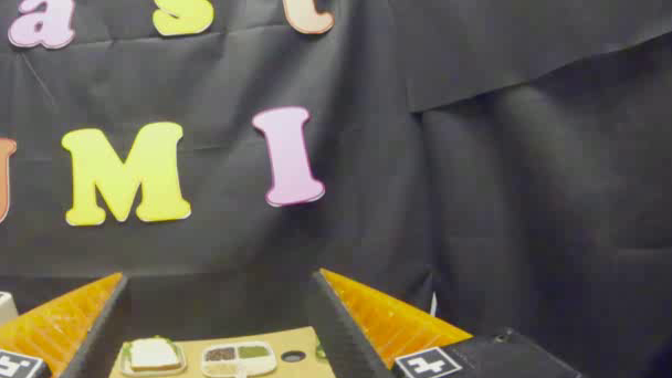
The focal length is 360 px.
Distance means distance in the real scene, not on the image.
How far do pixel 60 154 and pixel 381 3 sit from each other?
1220 millimetres

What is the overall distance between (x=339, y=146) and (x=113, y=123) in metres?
0.68

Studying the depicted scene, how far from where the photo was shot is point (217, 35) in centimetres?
95.6

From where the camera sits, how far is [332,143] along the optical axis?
1.06 metres

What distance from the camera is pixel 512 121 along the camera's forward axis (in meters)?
0.82

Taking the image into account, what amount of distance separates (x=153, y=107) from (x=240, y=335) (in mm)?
812

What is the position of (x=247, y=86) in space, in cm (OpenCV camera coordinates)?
(-25.1, -33.8, 97.6)

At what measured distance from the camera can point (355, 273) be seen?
1.08 metres

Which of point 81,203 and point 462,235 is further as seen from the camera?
point 462,235

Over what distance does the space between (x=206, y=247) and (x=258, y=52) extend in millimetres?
671

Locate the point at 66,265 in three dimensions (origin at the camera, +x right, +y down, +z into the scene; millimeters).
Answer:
(-700, 274, 751)

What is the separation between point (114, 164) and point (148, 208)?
0.565 feet

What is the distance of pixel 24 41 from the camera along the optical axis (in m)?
0.66

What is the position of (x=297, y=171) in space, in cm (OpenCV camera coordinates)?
(-10.9, -5.5, 101.8)

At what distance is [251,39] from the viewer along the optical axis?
985mm

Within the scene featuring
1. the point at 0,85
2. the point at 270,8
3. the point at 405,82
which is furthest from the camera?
the point at 405,82

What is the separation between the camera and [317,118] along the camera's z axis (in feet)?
3.41

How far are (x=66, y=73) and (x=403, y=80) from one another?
108.3 cm

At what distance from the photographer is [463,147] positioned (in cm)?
98.1

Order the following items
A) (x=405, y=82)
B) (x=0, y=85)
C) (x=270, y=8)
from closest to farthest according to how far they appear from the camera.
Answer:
(x=0, y=85)
(x=270, y=8)
(x=405, y=82)

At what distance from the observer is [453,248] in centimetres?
104.0

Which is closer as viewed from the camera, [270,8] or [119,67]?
[119,67]
